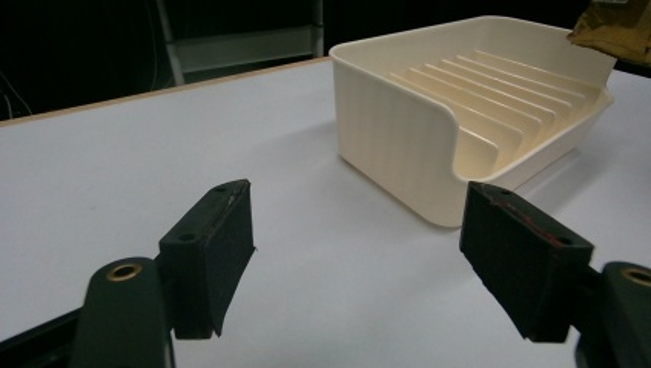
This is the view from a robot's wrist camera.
- Where in the image can you see the gold foil packet?
- (611,31)
- what is distance of the cream tray at (392,131) to the camera
Tell me briefly.
- The depth at the cream tray at (392,131) is 224 millimetres.
- Estimate how far the surface at (40,170) lies from the surface at (542,109) in the physical scene. Answer in a sentence.
- Taking depth into account, the surface at (542,109) and the surface at (40,170) are 405 millimetres apart.
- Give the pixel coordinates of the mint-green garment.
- I can't spot any mint-green garment.
- How far is the surface at (340,101) from where the picture was taken? Answer in a sentence.
- The estimated depth of the surface at (340,101) from the camera is 259 millimetres.
